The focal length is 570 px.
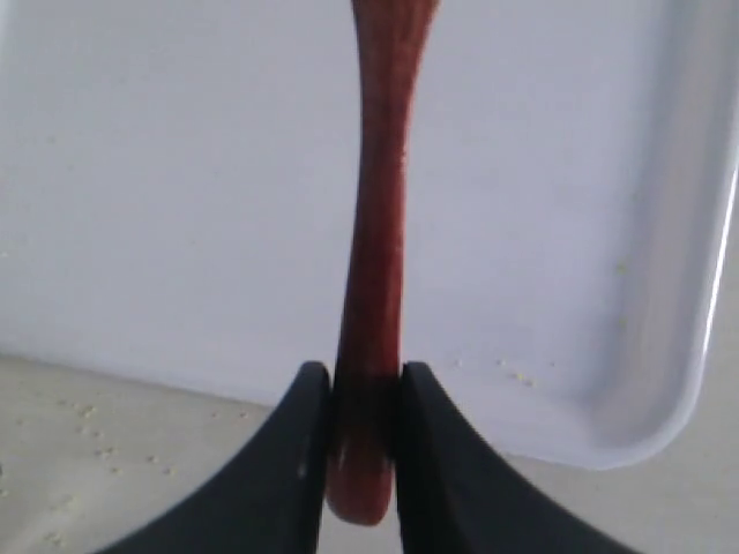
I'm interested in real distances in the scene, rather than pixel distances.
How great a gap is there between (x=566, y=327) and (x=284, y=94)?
4.74 inches

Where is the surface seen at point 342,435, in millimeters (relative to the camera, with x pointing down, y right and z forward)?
(34, -5, 105)

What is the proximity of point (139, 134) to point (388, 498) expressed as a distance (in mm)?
145

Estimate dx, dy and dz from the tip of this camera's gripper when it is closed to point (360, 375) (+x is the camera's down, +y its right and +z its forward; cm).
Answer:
(-0.9, -0.1, -1.4)

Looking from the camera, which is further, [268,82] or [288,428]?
[268,82]

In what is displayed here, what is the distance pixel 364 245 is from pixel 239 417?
0.356ft

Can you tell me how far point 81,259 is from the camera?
19.2 centimetres

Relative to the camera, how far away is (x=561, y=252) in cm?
18.6

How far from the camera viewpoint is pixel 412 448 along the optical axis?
9.2cm

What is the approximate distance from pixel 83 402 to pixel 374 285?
13.7 centimetres

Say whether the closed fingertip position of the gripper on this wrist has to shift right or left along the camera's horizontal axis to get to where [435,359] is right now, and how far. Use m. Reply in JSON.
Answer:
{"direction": "right", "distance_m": 0.023}

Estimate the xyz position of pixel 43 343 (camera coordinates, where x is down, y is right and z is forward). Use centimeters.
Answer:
(3.0, -10.9, 19.4)

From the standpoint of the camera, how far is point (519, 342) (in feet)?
0.608

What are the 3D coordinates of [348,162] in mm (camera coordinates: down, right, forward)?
(-30, -6, 189)

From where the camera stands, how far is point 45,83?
0.640 ft

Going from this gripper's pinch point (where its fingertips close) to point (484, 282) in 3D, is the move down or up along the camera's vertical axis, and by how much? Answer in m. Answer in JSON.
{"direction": "up", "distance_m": 0.022}

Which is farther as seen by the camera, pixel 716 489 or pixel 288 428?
pixel 716 489

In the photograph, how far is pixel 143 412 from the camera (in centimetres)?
19.2

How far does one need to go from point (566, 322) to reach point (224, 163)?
0.124 m

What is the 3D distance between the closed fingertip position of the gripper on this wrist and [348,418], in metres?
0.015

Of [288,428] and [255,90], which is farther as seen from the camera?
[255,90]

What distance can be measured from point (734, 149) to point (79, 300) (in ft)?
0.703

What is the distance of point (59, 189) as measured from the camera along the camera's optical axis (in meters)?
0.194

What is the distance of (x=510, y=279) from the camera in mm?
186

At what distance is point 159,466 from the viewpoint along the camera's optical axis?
0.191 meters
